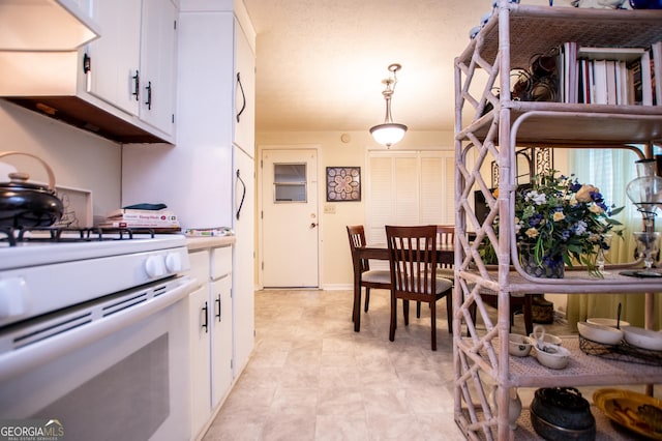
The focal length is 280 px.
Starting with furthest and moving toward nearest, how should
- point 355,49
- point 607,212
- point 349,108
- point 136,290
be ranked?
point 349,108 > point 355,49 > point 607,212 > point 136,290

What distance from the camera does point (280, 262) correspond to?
432cm

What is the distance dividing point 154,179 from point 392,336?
207cm

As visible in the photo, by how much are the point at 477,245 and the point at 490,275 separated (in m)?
0.16

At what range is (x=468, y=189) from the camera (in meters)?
1.27

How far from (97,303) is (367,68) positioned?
265 centimetres

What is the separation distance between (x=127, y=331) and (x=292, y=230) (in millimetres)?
3645

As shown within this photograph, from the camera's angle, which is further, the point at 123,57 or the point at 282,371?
the point at 282,371

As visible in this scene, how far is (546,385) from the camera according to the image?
102 centimetres

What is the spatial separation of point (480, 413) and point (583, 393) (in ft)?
2.47

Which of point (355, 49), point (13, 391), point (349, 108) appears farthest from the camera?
point (349, 108)

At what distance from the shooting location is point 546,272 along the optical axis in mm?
1129

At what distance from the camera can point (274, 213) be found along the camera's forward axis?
433 cm

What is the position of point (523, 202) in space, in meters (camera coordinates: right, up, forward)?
(0.80, 0.08, 1.17)

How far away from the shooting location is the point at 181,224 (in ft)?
5.33

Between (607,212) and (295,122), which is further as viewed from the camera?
(295,122)

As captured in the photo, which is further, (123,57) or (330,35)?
(330,35)

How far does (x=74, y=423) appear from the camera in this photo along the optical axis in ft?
1.84

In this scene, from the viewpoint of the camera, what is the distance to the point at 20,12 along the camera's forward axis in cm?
89

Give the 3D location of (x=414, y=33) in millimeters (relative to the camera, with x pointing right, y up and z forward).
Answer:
(619, 1388, 2105)

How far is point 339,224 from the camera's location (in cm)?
433

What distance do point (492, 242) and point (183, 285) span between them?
1092mm

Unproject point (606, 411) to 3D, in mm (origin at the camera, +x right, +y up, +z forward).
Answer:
(1235, -855, 1270)
